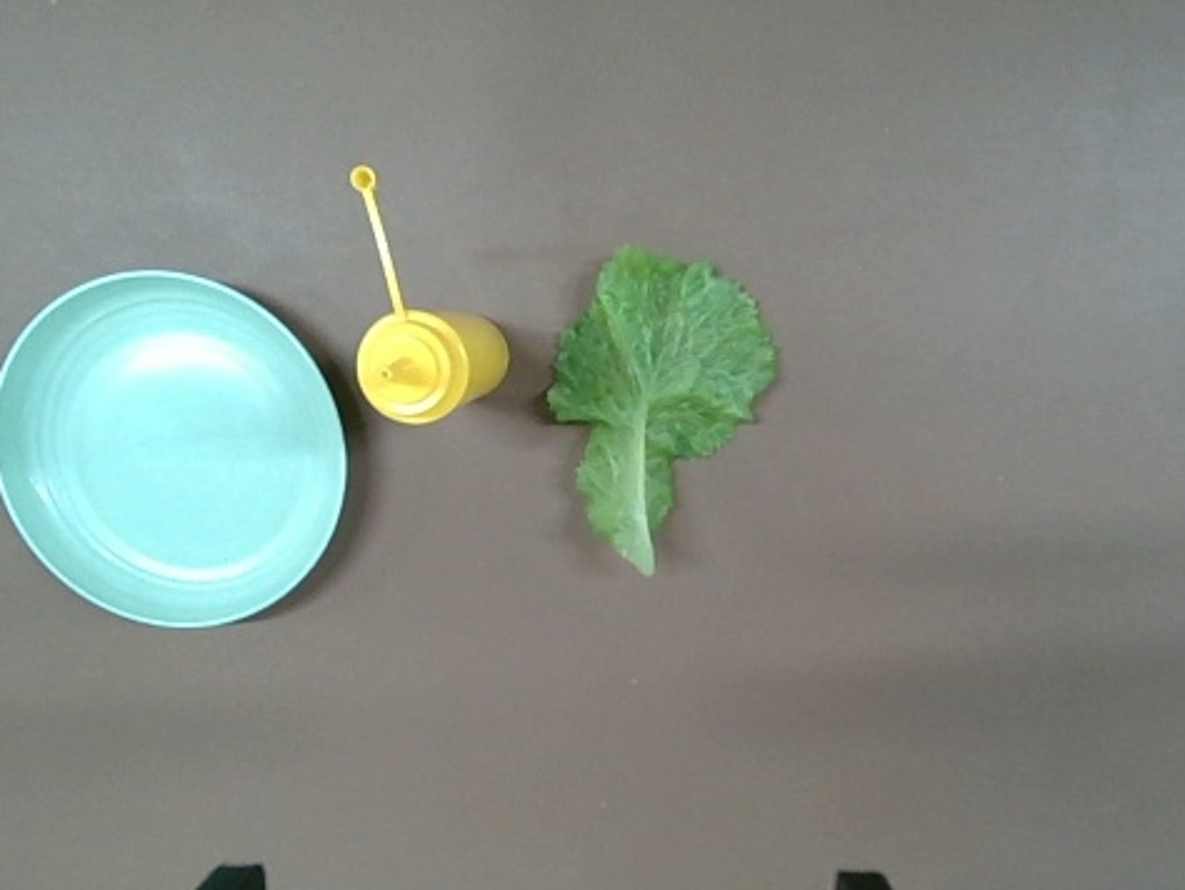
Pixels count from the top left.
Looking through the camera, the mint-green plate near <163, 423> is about 55 centimeters away.
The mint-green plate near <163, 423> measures 20 centimeters across.
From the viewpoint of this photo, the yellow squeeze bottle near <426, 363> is 40 centimeters away.
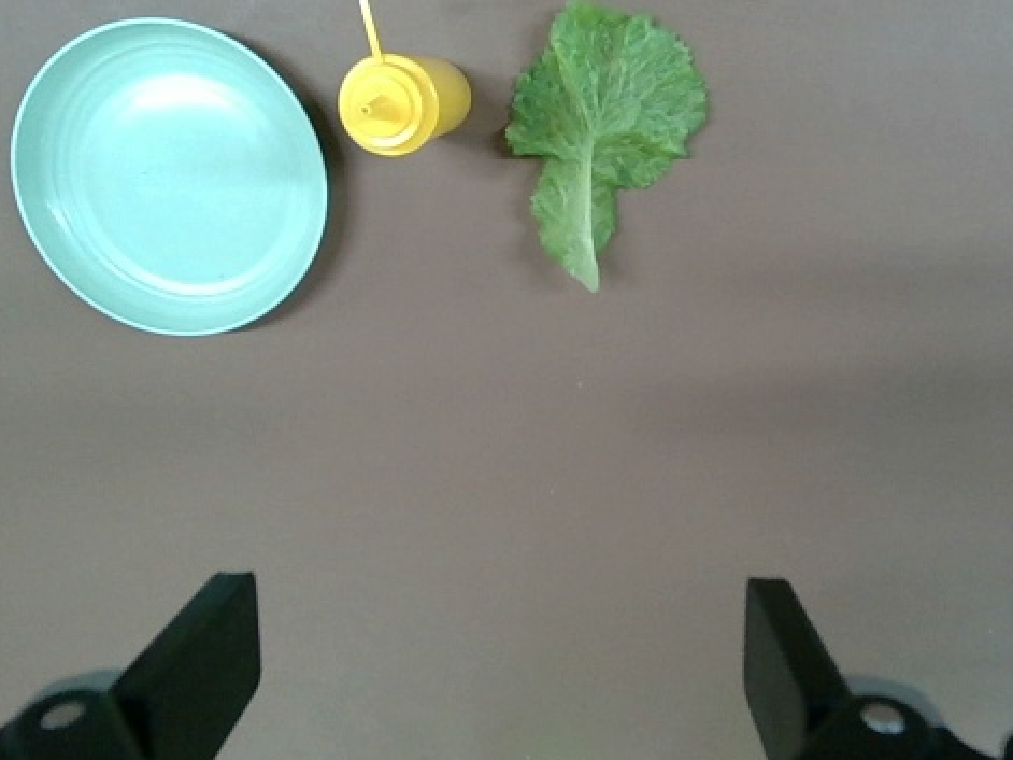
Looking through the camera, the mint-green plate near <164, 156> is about 54 centimeters away.
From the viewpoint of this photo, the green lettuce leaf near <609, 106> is 51 centimeters away.
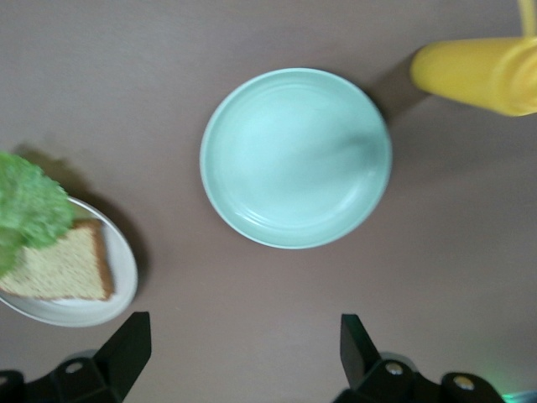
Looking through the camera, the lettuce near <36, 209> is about 35 centimeters away.
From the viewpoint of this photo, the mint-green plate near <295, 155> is 36 centimeters away.
